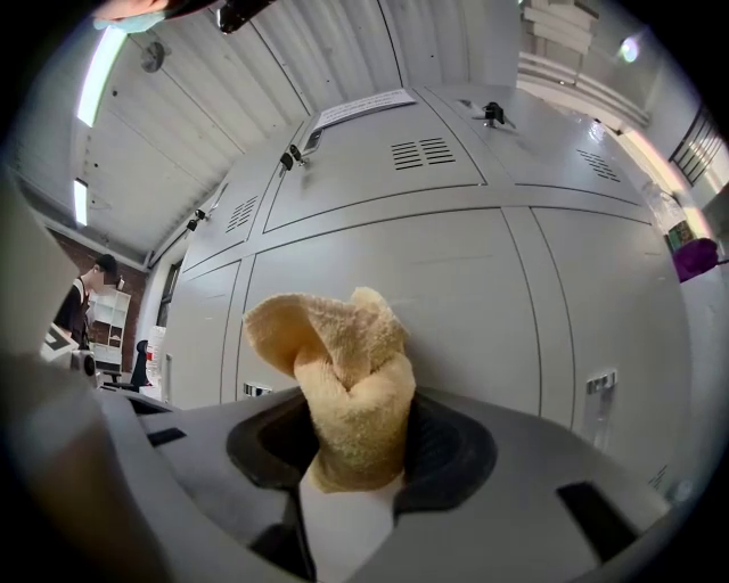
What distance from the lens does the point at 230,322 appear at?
0.169m

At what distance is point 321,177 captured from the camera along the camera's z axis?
0.197m

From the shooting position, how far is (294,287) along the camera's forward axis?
0.498 feet

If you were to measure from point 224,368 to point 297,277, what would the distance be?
13.5 cm

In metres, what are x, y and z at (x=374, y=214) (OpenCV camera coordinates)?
(0.010, -0.075, 0.149)

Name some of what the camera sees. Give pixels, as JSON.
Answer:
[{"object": "yellow cloth", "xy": [341, 375]}]

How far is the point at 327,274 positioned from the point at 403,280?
2.53 inches

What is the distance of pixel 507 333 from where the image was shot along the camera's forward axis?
9.0cm

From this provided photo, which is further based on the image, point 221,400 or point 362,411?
point 221,400

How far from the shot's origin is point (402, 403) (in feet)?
0.233

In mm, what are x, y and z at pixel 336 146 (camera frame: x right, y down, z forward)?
(-42, -235, 217)

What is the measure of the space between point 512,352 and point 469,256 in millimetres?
71

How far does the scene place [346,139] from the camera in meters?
0.217

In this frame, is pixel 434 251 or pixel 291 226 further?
pixel 291 226

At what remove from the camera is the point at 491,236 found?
0.111m

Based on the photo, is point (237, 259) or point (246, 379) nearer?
point (246, 379)

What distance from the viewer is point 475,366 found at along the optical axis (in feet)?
0.301

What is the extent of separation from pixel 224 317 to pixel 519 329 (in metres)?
0.283
